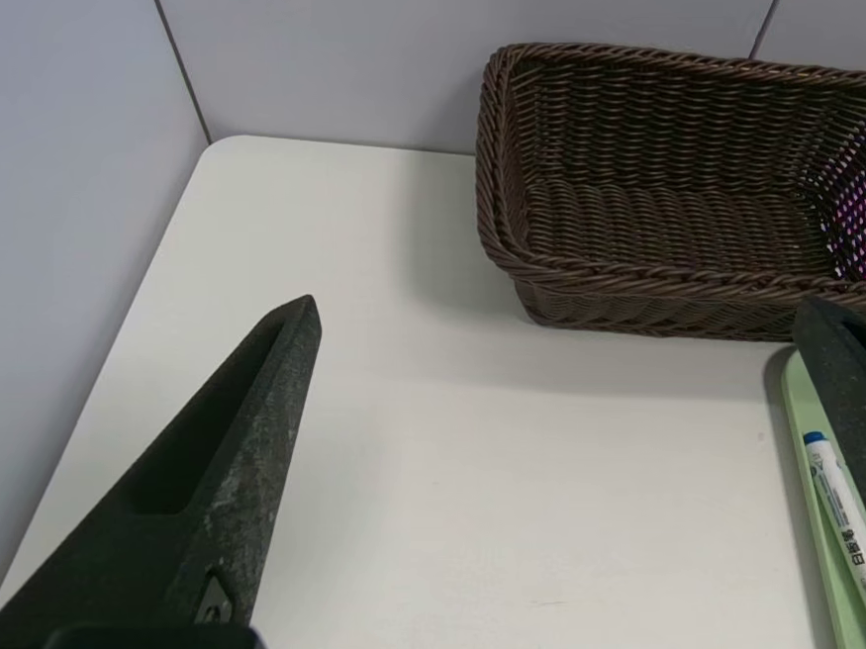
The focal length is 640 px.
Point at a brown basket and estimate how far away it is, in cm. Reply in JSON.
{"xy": [723, 177], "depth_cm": 49.5}
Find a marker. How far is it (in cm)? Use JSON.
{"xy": [851, 543], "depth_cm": 35.0}
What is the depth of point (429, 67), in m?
0.459
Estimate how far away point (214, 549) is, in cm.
7.4
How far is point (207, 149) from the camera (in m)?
0.504
